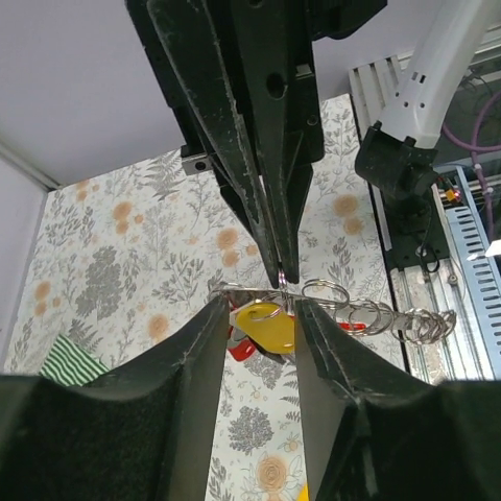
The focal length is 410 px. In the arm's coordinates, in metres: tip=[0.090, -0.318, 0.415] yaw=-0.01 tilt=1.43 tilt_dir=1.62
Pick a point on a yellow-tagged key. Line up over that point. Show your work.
Yellow-tagged key: pixel (273, 333)
Where the gripper would land: (382, 436)
Gap right in the picture ~ -0.009 m
Gap up in the picture ~ 0.004 m
Picture right, in the arm's axes = (cos(yaw), sin(yaw)) = (cos(-0.01), sin(-0.01)) = (1.000, -0.010)
Picture up, in the arm's axes = (-sin(yaw), cos(yaw)) = (0.010, 1.000)
Move = gap right * picture right + gap up * picture up = -0.009 * (1.000, -0.010) + 0.004 * (0.010, 1.000) = (-0.009, 0.004) m
New position = tip + move = (0.090, -0.318) + (-0.009, 0.004) = (0.081, -0.314) m
Length of the move = sqrt((-0.009)**2 + 0.004**2) = 0.010 m
Lined up before moving (within 0.02 m)? 0.010 < 0.02, so yes
